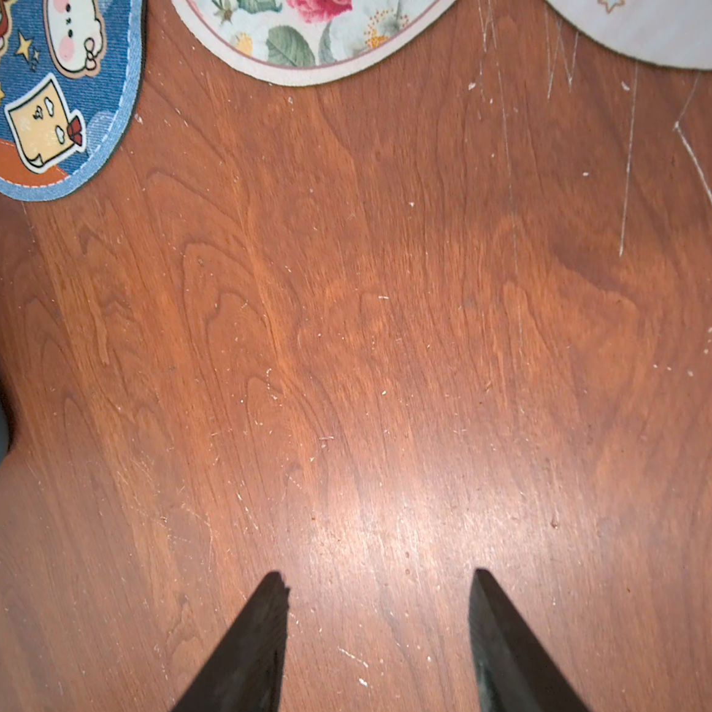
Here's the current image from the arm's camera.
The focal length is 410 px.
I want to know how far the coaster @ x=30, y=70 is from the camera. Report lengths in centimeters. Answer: Looks like 22.5 cm.
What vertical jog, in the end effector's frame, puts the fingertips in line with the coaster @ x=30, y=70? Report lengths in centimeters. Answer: 12.1 cm up in the wrist view.
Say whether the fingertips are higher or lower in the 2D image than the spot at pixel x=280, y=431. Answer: In the 2D image, the fingertips appear lower than the spot at pixel x=280, y=431.
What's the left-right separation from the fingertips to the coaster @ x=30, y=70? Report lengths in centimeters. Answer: Just about 19.4 cm to the left.
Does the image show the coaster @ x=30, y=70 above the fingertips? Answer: Yes.
